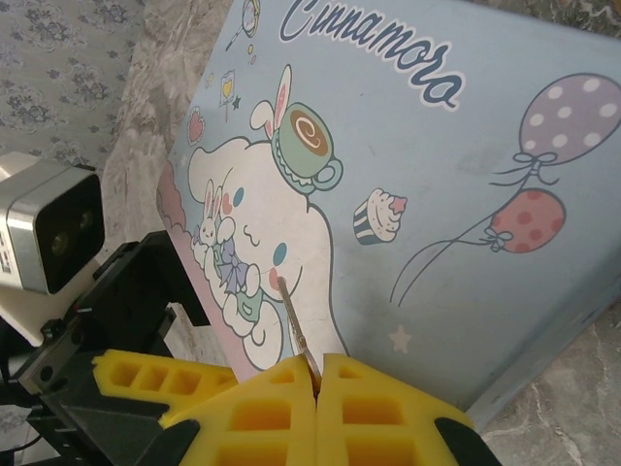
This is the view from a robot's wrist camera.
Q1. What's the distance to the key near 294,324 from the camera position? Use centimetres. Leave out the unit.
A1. 12.3

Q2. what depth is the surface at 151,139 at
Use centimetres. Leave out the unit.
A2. 42.2

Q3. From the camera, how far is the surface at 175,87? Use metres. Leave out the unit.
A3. 0.394

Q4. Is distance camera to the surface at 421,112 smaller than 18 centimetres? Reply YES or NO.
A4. YES

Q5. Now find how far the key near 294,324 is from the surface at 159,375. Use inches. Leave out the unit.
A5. 2.4

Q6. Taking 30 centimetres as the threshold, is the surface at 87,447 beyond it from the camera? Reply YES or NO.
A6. NO

